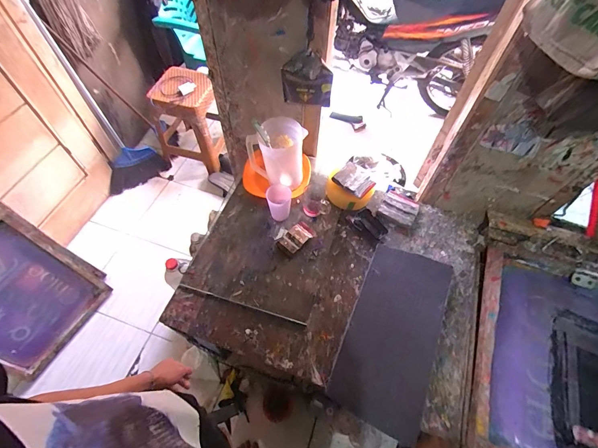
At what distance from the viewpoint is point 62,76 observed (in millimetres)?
1517

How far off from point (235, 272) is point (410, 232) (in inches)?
22.30

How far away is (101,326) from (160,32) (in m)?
1.757

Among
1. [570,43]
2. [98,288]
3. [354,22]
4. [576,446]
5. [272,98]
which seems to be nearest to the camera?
[570,43]

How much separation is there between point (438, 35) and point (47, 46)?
2.024 metres

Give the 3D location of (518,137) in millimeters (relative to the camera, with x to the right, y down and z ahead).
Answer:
(587, -231, 860)

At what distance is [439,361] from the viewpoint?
824mm

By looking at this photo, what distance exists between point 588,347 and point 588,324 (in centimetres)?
6.6

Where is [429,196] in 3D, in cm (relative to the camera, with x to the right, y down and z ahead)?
(47.2, -10.1, 116.4)

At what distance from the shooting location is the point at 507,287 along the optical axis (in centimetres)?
93.3

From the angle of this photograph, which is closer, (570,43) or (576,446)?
(570,43)

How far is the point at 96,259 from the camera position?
1.838 meters

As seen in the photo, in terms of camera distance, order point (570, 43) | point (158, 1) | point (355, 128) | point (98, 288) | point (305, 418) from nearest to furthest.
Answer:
point (570, 43) < point (305, 418) < point (98, 288) < point (158, 1) < point (355, 128)

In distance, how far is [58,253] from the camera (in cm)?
146.8

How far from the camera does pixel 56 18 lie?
4.635ft

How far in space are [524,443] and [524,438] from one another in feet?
0.037

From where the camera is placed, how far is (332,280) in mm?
951

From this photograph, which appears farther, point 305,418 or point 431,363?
point 305,418

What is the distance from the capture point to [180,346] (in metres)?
1.513

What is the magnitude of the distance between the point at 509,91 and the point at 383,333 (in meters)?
0.680

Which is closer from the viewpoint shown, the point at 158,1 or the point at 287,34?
the point at 287,34

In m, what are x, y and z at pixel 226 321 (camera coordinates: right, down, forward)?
(-0.198, 0.269, 0.881)

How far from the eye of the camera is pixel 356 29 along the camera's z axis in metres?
2.147
